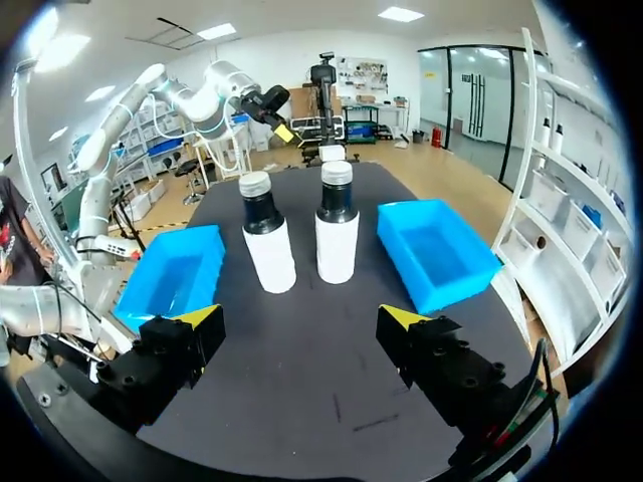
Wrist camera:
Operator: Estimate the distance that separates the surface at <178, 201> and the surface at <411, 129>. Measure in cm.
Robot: 510.2 cm
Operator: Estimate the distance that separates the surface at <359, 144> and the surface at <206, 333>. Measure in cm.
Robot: 421.1 cm
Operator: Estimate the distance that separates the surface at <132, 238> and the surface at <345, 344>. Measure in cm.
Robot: 160.2 cm
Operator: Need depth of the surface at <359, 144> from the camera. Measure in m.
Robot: 3.758 m
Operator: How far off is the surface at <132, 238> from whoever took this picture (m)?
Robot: 1.142 m
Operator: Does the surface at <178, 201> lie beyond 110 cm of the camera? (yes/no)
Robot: yes
